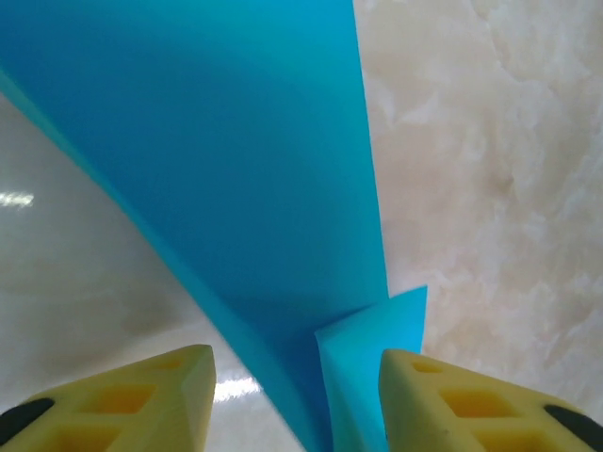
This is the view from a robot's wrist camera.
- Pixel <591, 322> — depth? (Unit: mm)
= 224
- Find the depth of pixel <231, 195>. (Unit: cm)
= 10.8
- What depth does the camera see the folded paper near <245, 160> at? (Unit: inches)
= 4.3
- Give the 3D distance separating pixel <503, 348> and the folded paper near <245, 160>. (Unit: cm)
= 16.3
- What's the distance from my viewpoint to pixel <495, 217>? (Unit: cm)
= 16.6
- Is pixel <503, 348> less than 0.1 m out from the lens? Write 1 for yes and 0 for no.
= 0
